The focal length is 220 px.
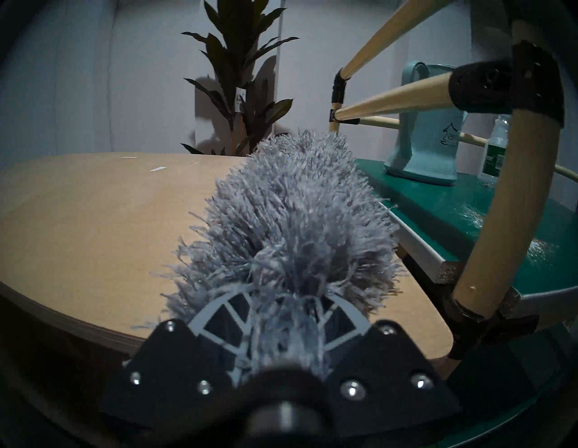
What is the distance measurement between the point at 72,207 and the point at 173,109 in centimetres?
154.2

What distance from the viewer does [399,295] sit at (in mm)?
132

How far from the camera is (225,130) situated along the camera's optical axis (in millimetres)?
1348

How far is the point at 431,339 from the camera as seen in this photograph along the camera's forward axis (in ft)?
0.331

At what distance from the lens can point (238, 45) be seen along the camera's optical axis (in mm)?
957

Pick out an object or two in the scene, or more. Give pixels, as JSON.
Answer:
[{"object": "duster", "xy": [297, 218]}]

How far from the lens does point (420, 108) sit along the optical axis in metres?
0.176

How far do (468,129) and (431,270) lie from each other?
6.739ft

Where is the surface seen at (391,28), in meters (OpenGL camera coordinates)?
(0.126, 0.228, -0.212)

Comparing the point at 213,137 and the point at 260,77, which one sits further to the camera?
the point at 213,137

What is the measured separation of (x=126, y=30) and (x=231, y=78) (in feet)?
3.665

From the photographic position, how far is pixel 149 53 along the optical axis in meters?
1.290

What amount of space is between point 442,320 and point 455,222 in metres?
0.123

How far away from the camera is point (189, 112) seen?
144.8 centimetres

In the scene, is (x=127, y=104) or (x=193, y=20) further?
(x=127, y=104)

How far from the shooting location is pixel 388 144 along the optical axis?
1.450 metres

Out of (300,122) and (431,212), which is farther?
(300,122)

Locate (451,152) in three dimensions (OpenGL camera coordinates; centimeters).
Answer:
(30.2, 12.6, -35.7)
